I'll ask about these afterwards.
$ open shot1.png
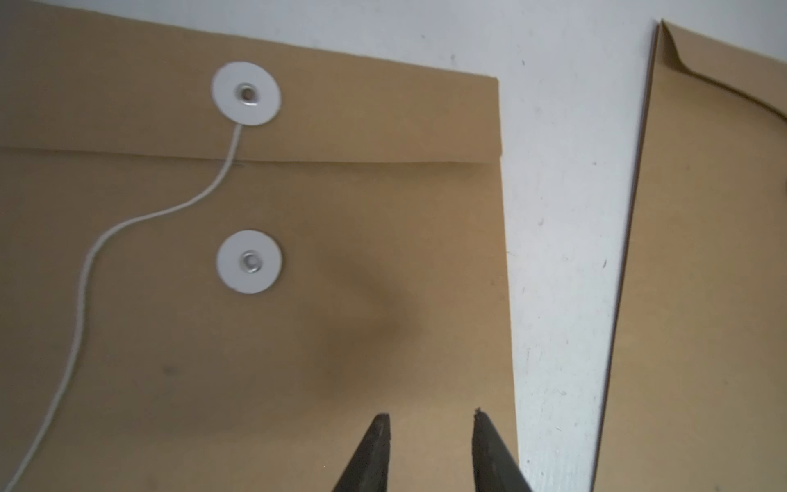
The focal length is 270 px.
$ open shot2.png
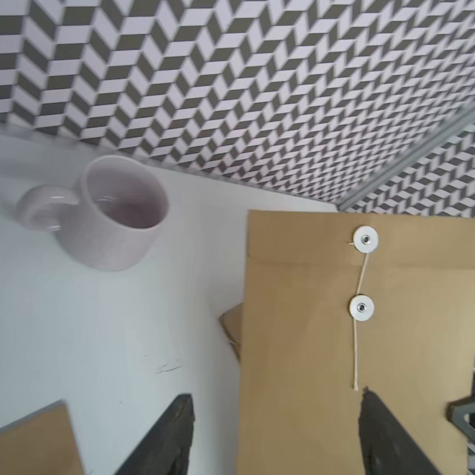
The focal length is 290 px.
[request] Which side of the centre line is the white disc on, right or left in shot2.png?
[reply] right
